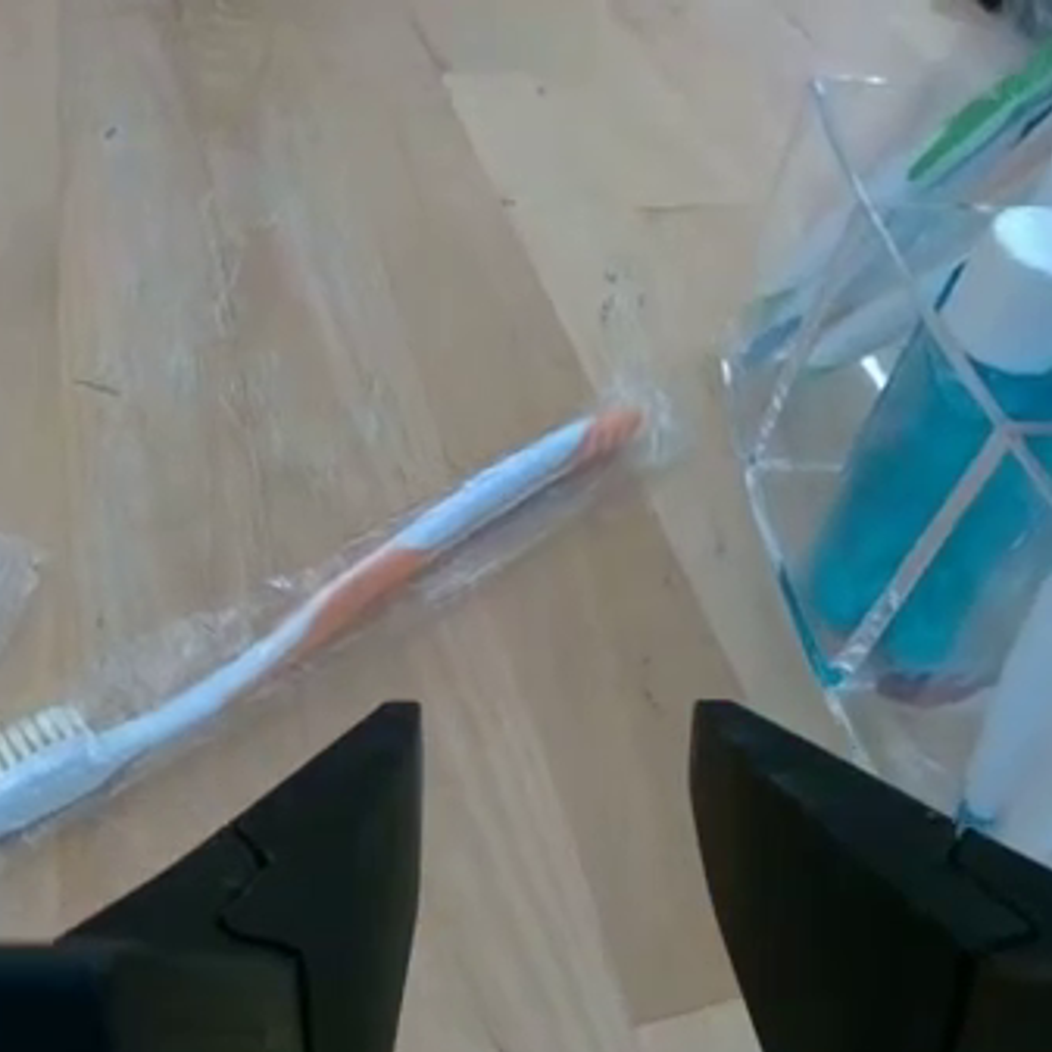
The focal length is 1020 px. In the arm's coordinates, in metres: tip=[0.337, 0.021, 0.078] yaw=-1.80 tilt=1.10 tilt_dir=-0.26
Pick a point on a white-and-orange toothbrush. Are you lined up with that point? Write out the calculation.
White-and-orange toothbrush: pixel (39, 763)
Going straight down, the gripper lands at: (490, 1012)
Offset right in the picture ≈ -0.081 m
Offset up in the picture ≈ 0.035 m
Picture right, in the arm's axes = (cos(yaw), sin(yaw)) = (cos(-1.80), sin(-1.80)) = (-0.227, -0.974)
Picture up, in the arm's axes = (-sin(yaw), cos(yaw)) = (0.974, -0.227)
Move = offset right · picture right + offset up · picture up = -0.081 · (-0.227, -0.974) + 0.035 · (0.974, -0.227) = (0.052, 0.071) m
New position = tip + move = (0.337, 0.021) + (0.052, 0.071) = (0.389, 0.092) m
Length of the move = √(0.052² + 0.071²) = 0.088 m
Lined up (within 0.02 m)? 0.088 ≥ 0.02, so no
